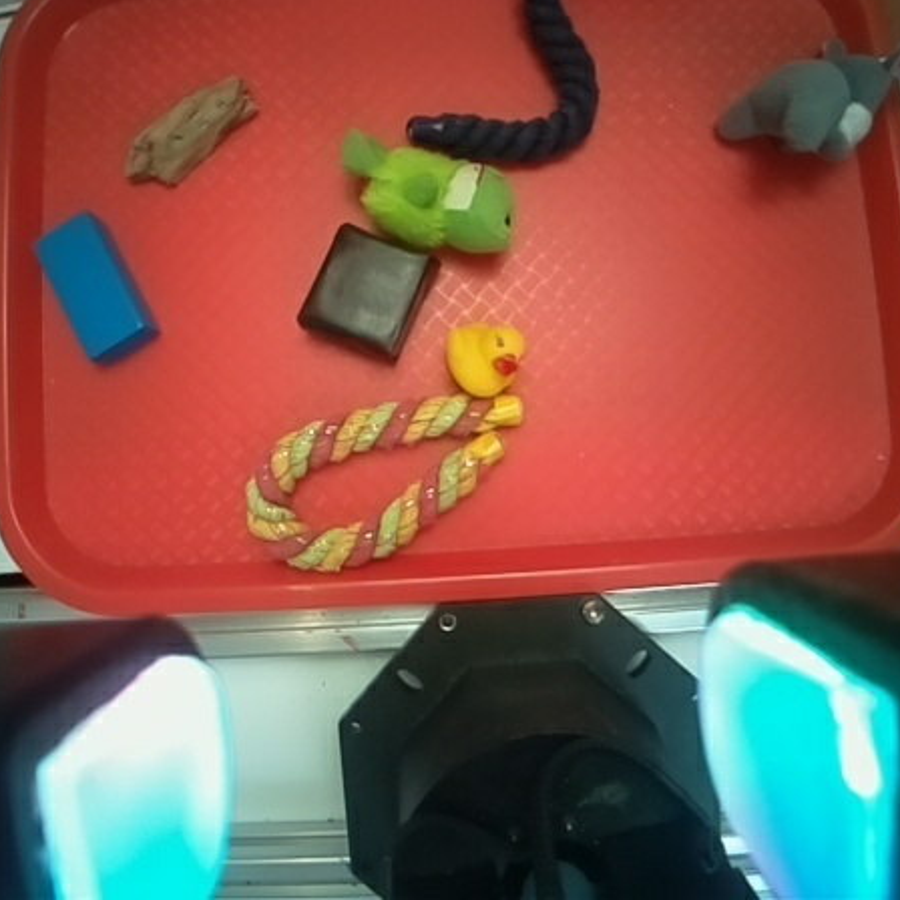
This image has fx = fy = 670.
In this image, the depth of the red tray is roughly 0.291 m.
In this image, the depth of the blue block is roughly 0.279 m.
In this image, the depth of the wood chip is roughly 0.285 m.
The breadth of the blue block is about 0.033 m.
